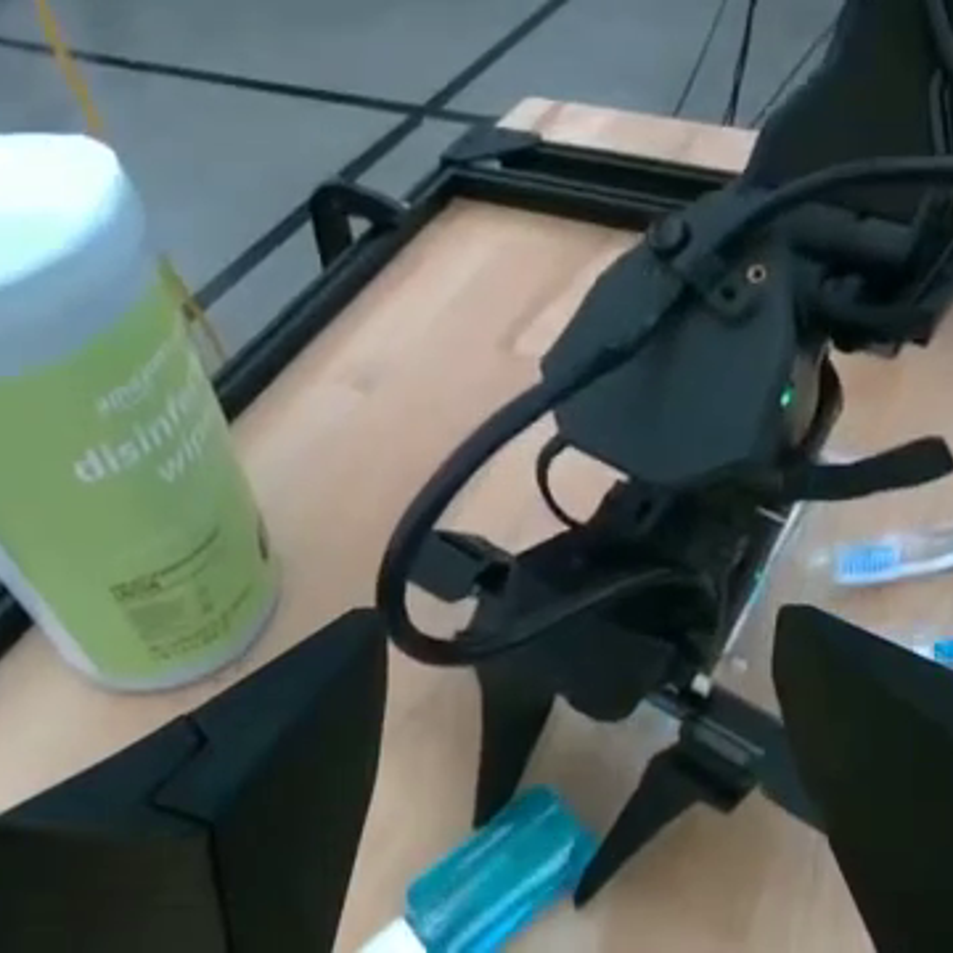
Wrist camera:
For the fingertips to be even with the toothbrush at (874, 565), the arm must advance 0.269m.
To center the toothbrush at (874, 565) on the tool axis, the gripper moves 0.167m to the right and 0.117m down.
